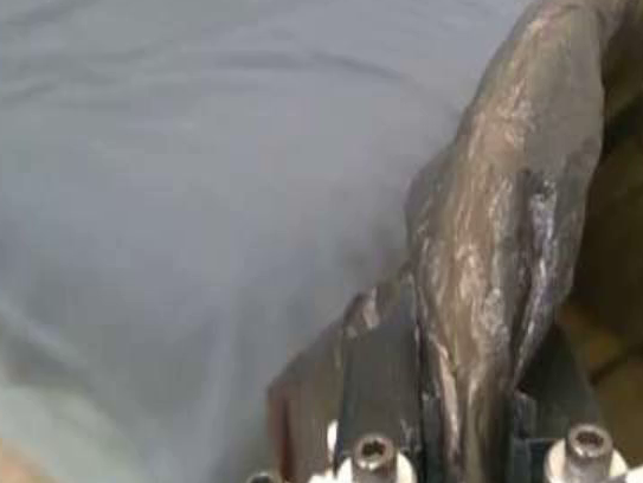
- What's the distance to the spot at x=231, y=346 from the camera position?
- 0.276 m
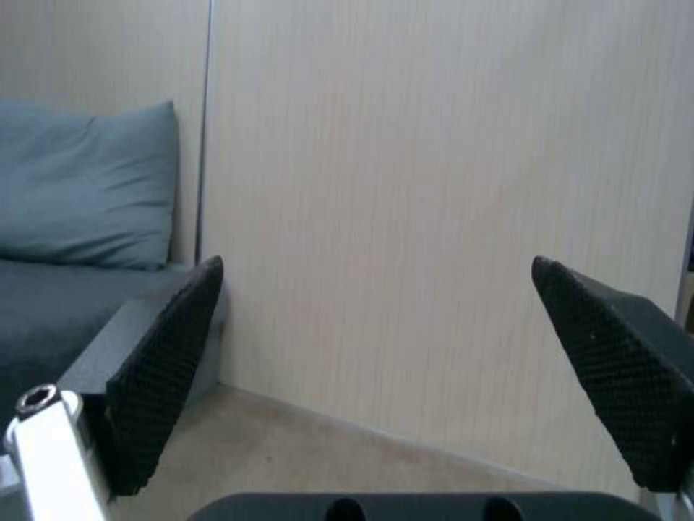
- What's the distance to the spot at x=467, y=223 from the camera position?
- 0.936 m
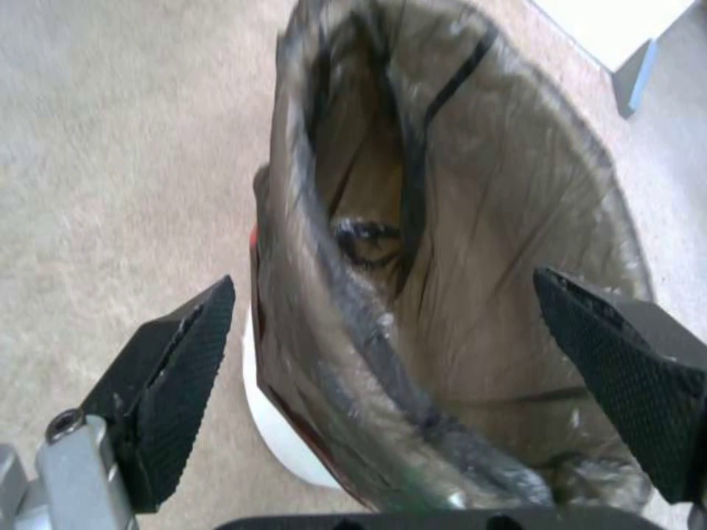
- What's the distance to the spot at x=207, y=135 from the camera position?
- 0.441 m
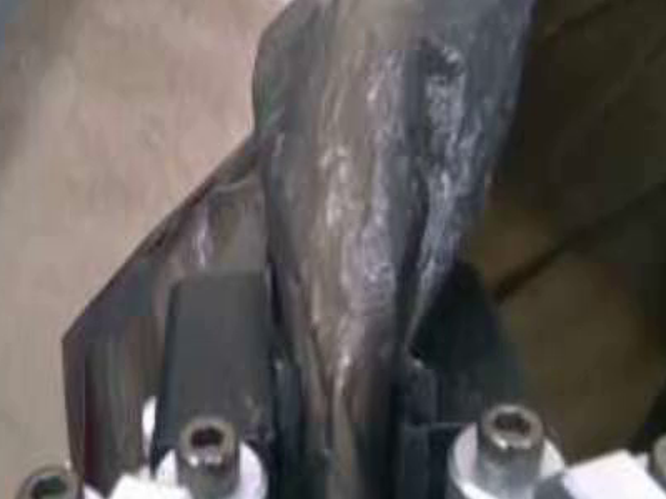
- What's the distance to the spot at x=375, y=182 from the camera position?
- 0.112 m
